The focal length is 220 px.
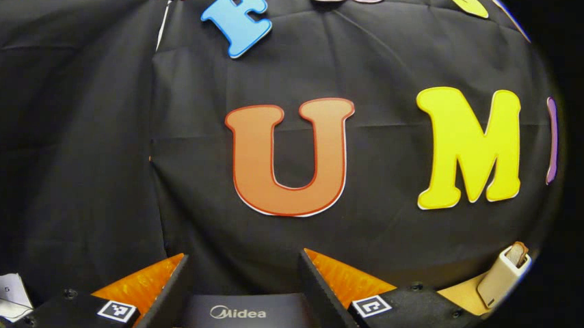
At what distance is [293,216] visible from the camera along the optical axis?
49.4 cm

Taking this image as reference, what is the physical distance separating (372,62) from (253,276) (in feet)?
2.260

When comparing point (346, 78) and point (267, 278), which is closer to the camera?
point (346, 78)

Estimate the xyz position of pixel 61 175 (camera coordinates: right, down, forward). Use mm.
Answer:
(-599, 41, 324)

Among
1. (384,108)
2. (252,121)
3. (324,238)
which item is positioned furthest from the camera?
(252,121)

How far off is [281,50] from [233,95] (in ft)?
0.636

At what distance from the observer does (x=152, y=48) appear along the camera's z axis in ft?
1.807

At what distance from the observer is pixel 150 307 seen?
63mm

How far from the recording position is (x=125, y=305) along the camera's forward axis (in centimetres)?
5.4

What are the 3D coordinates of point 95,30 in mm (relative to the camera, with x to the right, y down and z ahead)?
(-593, -508, 339)

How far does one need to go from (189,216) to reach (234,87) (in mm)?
443

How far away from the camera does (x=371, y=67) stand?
427 millimetres

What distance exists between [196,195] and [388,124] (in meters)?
0.515

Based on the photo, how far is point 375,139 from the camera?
0.443m

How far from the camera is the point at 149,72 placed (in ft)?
1.817

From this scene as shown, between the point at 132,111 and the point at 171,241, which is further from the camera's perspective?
the point at 171,241

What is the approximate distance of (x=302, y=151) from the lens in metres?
0.497

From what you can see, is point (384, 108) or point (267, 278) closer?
point (384, 108)

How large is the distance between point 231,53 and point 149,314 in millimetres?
672

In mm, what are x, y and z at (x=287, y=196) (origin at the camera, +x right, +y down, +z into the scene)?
(-9, 85, 499)

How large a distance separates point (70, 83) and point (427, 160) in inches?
37.10

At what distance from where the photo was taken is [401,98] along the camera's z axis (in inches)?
16.17

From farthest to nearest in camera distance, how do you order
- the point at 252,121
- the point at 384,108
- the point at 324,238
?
the point at 252,121, the point at 324,238, the point at 384,108
